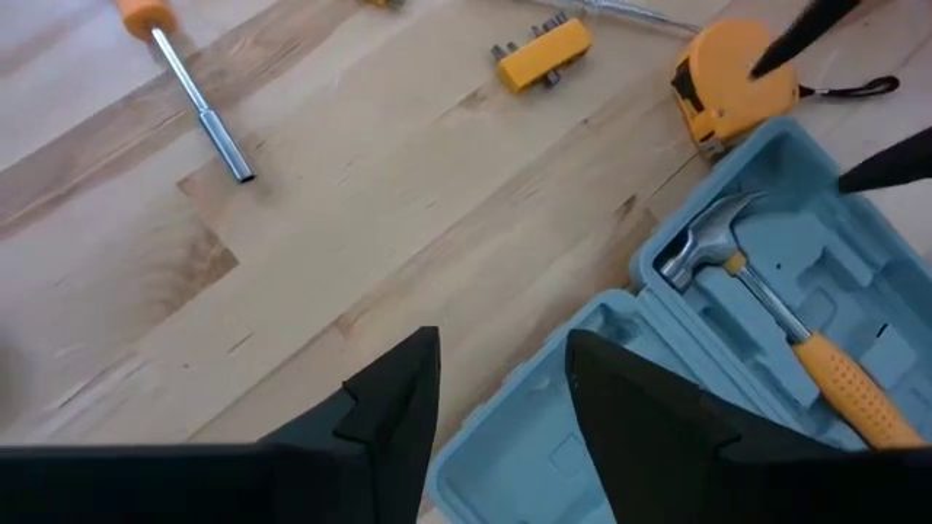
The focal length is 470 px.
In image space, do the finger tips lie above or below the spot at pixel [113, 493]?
above
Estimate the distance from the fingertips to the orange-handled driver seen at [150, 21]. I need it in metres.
0.219 m
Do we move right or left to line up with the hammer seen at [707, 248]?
right
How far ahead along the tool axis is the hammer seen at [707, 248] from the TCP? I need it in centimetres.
11.8 cm
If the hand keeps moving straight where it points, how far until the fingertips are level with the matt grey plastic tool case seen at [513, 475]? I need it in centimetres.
6.9 cm
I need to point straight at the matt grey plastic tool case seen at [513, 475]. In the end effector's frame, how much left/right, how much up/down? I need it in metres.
right by 0.009 m / down by 0.104 m
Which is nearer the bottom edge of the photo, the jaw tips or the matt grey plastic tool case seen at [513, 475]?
the matt grey plastic tool case seen at [513, 475]
